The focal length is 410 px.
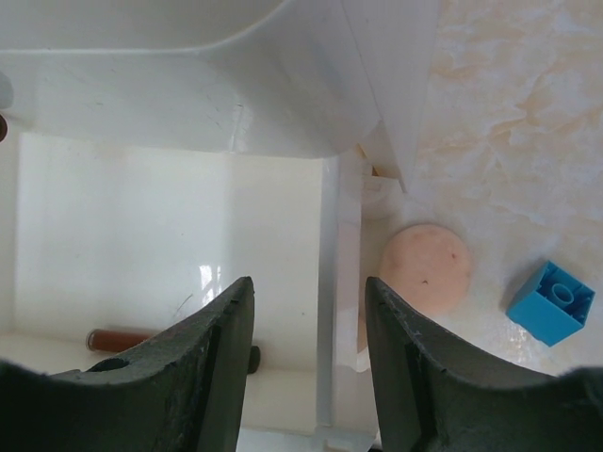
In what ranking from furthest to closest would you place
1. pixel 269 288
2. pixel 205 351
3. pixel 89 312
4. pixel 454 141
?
pixel 454 141 > pixel 89 312 > pixel 269 288 > pixel 205 351

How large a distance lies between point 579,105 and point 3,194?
14.23 inches

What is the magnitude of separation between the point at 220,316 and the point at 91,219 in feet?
0.601

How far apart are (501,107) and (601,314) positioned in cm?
14.4

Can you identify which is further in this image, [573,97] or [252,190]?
[573,97]

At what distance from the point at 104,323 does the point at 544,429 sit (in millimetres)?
250

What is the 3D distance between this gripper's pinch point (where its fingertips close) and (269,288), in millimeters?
70

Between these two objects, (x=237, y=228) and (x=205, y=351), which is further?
(x=237, y=228)

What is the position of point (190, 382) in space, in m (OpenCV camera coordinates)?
(-0.019, 0.027, 0.072)

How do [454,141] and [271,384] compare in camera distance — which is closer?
[271,384]

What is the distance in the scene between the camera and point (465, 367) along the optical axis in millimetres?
70

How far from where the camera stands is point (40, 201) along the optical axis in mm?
258

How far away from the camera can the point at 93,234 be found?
24.9 cm

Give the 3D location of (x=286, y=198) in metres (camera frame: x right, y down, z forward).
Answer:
(-0.007, -0.014, 0.213)

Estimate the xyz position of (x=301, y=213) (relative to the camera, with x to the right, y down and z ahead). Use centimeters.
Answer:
(0.0, -0.7, 21.1)

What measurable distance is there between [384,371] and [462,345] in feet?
0.087

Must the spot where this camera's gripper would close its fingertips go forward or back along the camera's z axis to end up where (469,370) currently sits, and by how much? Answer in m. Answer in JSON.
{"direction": "back", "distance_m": 0.081}

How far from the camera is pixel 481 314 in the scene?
0.256m

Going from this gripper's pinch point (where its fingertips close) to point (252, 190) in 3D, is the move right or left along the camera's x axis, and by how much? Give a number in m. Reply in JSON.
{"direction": "left", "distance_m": 0.029}

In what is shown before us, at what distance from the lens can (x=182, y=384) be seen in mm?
67

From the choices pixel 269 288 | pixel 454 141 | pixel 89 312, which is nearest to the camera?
pixel 269 288

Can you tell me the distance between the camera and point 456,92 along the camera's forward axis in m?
0.273

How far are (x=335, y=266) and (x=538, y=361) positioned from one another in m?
0.188

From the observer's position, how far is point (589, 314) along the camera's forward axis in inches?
9.37

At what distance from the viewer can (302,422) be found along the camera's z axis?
16.0cm

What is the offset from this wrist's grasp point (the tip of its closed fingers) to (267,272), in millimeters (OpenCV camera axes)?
(-21, 3, 68)

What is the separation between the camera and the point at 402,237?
10.62 inches
